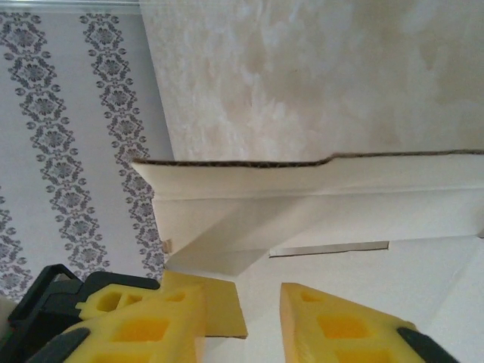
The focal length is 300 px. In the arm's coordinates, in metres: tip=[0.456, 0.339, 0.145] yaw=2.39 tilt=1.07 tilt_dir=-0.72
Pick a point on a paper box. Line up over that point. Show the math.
Paper box: at (228, 215)
Going straight down, the gripper lands at: (341, 254)
Offset right in the image ≈ -0.016 m
Offset up in the image ≈ 0.020 m
Image right, in the arm's axes = (cos(yaw), sin(yaw)) = (cos(2.39), sin(2.39)) = (-0.731, 0.683)
Image up, in the arm's axes = (-sin(yaw), cos(yaw)) = (-0.683, -0.731)
Move = offset right × image right + offset up × image up = -0.016 × (-0.731, 0.683) + 0.020 × (-0.683, -0.731) = (-0.002, -0.026) m
Target = tip + move = (0.456, 0.339) + (-0.002, -0.026) = (0.454, 0.313) m
Distance to move = √((-0.002)² + (-0.026)²) = 0.026 m
Lined up before moving (within 0.02 m)? 0.026 ≥ 0.02, so no
